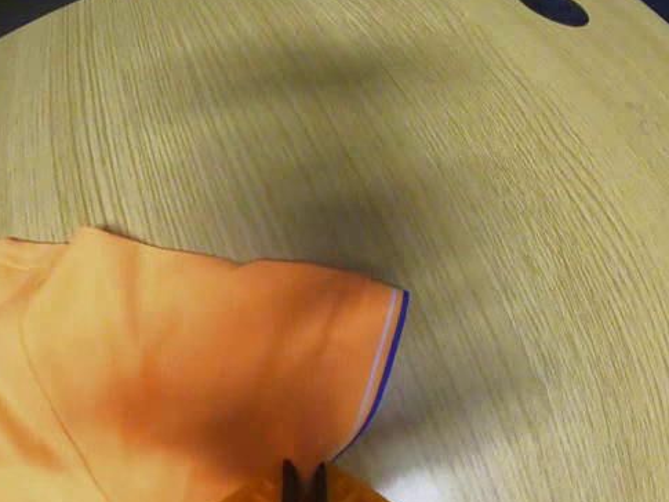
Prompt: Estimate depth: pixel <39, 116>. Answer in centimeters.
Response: 19.3 cm

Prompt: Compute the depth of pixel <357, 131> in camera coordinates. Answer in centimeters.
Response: 18.5 cm

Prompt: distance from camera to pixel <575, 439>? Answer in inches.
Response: 5.5 in

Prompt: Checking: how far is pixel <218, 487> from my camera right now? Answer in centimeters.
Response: 13.1 cm

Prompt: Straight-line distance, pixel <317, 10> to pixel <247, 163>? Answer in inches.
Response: 4.8 in

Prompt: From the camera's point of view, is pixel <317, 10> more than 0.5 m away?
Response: No

